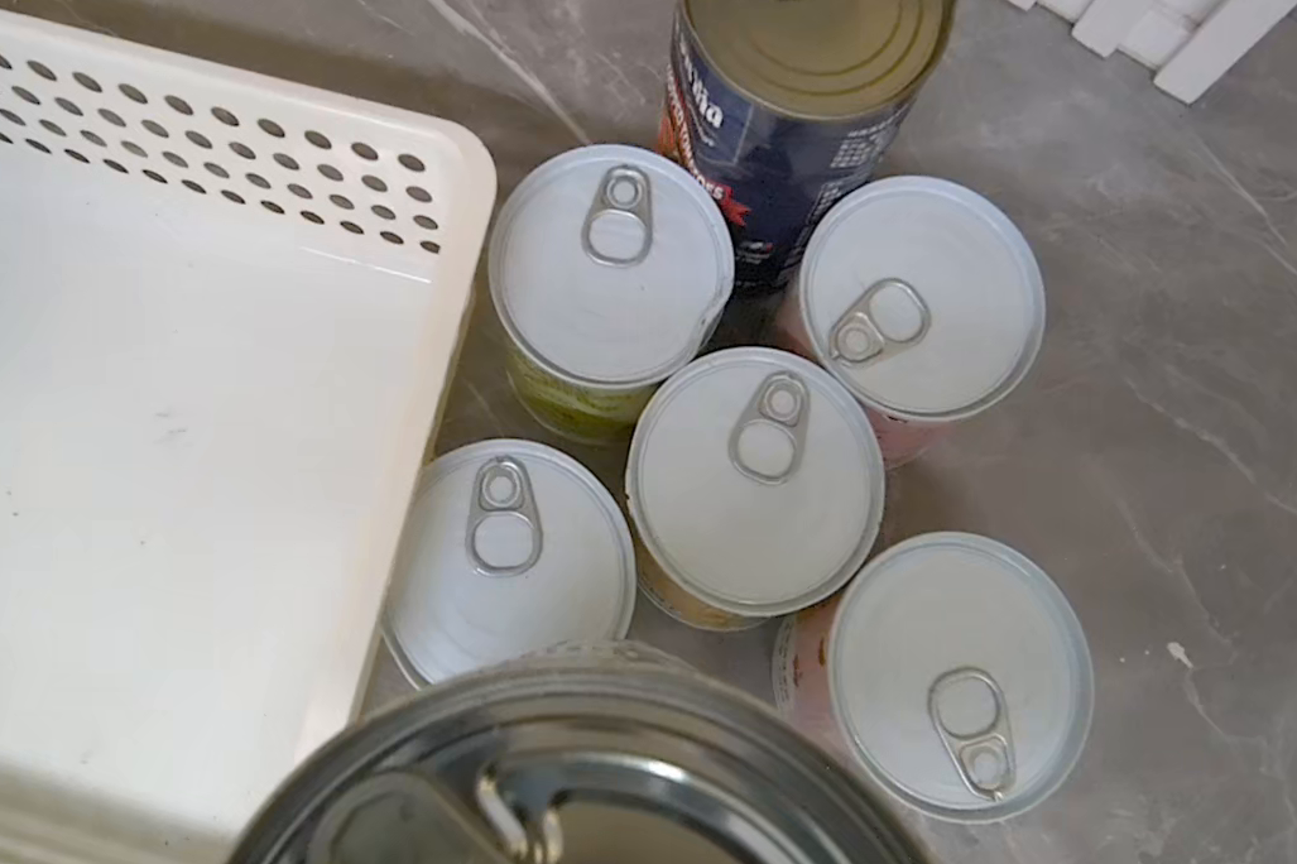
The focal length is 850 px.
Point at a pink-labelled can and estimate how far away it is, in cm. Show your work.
Position in the image: (911, 305)
Edge pixels: (830, 212), (999, 400)
Span in the image = sqrt((999 - 830)^2 + (400 - 212)^2) = 253 px
Physical span: about 7.4 cm
Distance = focal length * physical span / span in the image = 850 * 7.4 / 253 = 24.9 cm
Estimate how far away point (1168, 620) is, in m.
0.308
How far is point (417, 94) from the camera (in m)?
0.342
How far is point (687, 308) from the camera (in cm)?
26.0
